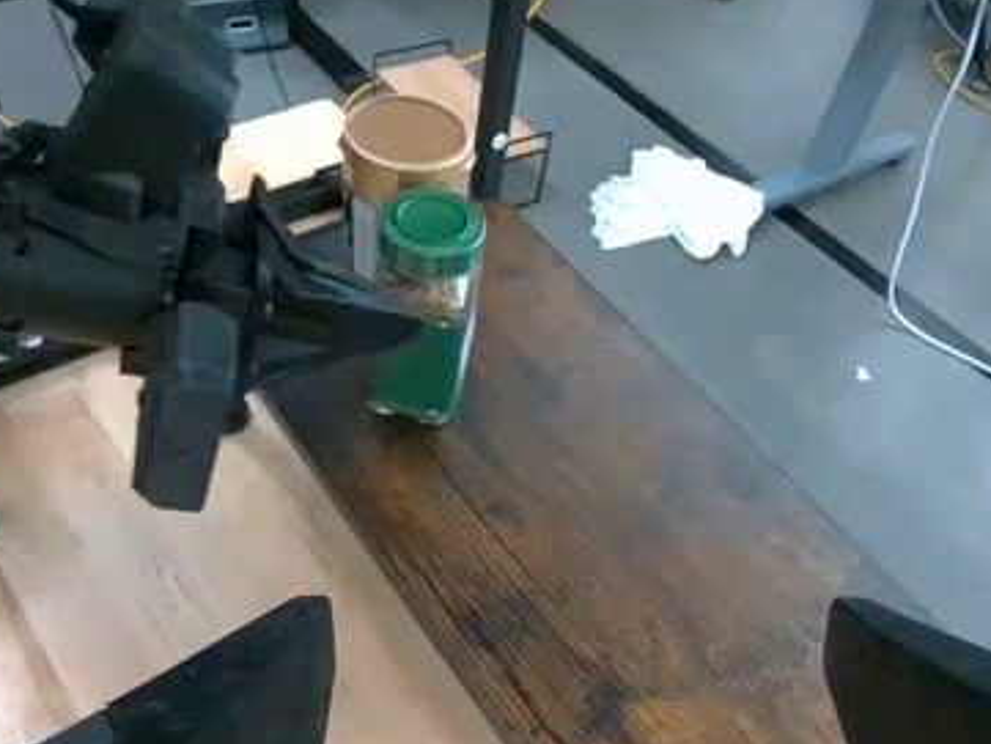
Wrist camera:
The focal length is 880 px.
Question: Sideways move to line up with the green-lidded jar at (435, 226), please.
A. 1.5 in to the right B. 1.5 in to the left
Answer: B

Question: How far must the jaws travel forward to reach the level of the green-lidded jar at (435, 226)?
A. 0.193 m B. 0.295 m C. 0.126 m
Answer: B

